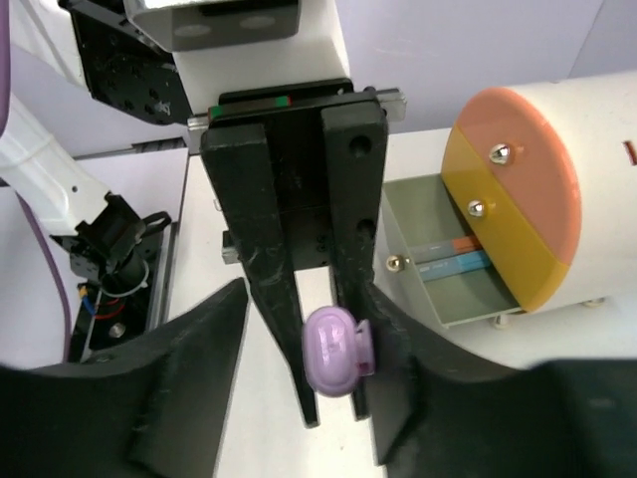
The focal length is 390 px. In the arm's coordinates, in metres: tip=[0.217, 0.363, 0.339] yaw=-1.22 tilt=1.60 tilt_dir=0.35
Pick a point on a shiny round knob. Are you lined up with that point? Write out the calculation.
Shiny round knob: at (501, 151)
Going straight down, the gripper lands at: (302, 294)
Offset right in the picture: about 0.172 m
Offset up in the picture: about 0.219 m
Picture right, in the arm's axes = (cos(yaw), sin(yaw)) = (cos(-1.22), sin(-1.22)) = (0.344, -0.939)
Picture up, in the arm's axes = (-sin(yaw), cos(yaw)) = (0.939, 0.344)
Move = offset right * picture right + offset up * picture up = 0.172 * (0.344, -0.939) + 0.219 * (0.939, 0.344) = (0.265, -0.086) m
New position = tip + move = (0.217, 0.363) + (0.265, -0.086) = (0.482, 0.277) m
Length of the move = sqrt(0.265^2 + (-0.086)^2) = 0.279 m
Lined up (within 0.02 m)? 0.279 >= 0.02, so no
